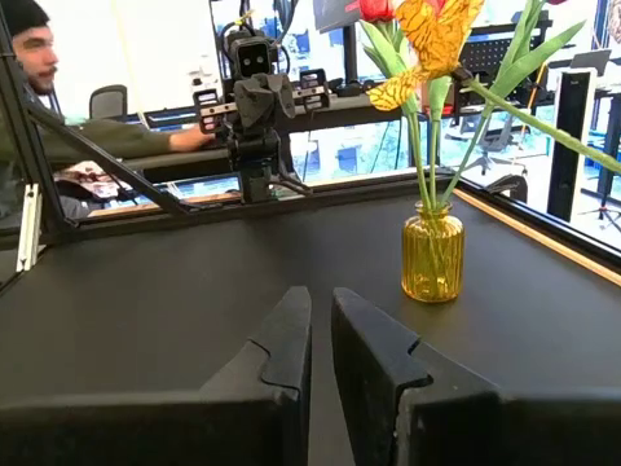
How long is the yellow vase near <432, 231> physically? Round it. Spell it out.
Nine centimetres
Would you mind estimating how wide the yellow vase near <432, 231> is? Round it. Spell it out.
Six centimetres
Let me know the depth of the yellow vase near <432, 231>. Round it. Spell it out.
Forty centimetres
